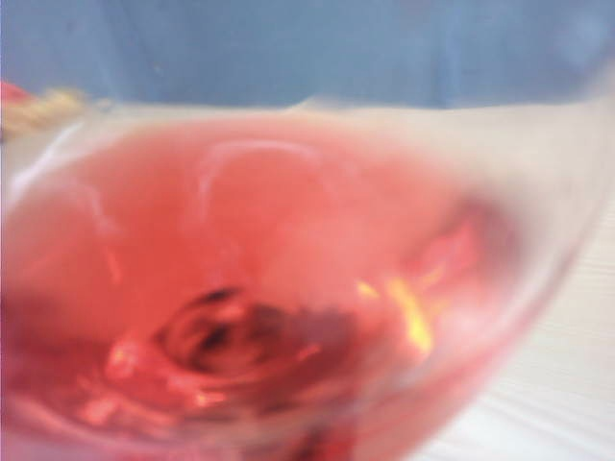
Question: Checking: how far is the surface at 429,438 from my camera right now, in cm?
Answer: About 23.7 cm.

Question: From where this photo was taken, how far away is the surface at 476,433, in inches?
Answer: It's 9.3 in away.

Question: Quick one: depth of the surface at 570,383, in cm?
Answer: I'd say 24.8 cm.

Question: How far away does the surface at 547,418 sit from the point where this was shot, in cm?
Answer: I'd say 23.5 cm.

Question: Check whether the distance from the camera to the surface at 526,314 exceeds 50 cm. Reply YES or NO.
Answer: NO

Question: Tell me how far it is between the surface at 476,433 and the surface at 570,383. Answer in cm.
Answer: They're about 6.3 cm apart.

